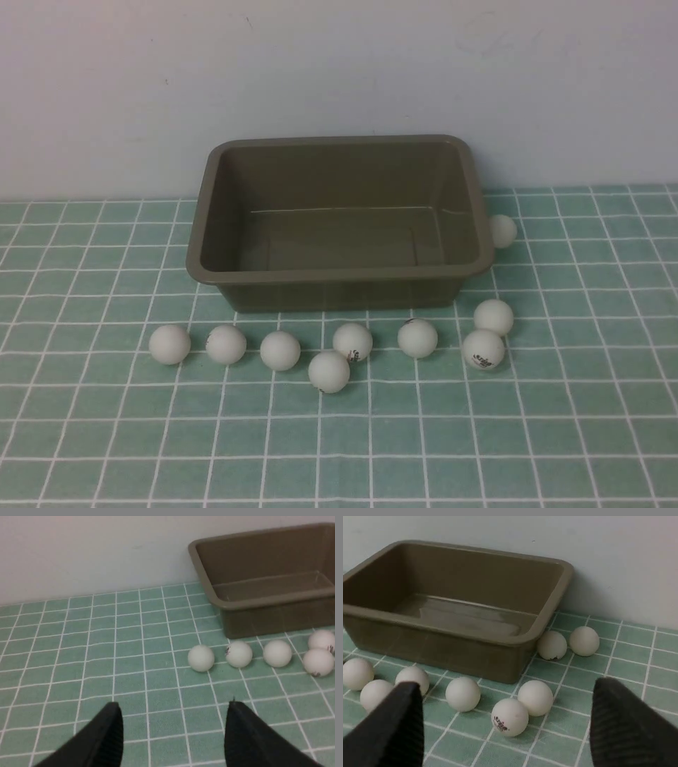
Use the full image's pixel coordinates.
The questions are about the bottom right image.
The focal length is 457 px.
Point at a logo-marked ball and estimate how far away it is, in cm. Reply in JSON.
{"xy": [510, 717], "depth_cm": 48.2}
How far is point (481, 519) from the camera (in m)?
0.706
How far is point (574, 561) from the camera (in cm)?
68.0
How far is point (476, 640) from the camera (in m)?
0.532
